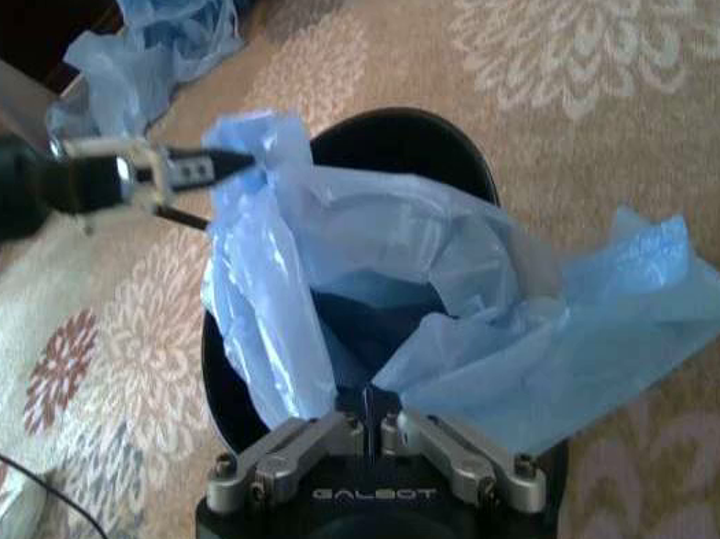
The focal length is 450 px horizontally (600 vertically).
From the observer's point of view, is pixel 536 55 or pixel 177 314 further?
pixel 177 314

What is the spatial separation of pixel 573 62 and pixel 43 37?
2069 millimetres

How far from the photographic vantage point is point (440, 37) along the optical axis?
0.777 meters

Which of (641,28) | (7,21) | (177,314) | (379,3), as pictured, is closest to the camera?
(641,28)

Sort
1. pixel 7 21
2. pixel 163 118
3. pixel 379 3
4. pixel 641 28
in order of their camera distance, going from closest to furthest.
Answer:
pixel 641 28, pixel 379 3, pixel 163 118, pixel 7 21

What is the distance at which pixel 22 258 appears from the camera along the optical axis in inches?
50.43

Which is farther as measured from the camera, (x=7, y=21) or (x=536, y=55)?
(x=7, y=21)

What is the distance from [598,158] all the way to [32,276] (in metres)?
1.363

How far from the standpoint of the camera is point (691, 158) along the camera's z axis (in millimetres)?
491

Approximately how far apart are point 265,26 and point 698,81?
0.934 m

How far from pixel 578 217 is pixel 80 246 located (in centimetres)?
114.5

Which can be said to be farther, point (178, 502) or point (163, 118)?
point (163, 118)

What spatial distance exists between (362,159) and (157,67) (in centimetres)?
101.5

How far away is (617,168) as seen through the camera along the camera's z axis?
1.722 ft

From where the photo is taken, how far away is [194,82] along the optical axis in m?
1.198

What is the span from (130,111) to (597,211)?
1143 mm

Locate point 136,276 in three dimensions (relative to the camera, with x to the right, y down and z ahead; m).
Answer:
(-0.475, 0.011, 0.922)

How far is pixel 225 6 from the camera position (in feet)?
3.759

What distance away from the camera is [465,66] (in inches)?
28.18

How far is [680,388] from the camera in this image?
41.0cm

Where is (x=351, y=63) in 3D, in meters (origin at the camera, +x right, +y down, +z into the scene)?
(-0.017, -0.303, 0.874)

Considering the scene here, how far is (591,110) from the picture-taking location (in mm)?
573

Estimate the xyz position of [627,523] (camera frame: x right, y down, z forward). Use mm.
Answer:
(222, 159, 386)
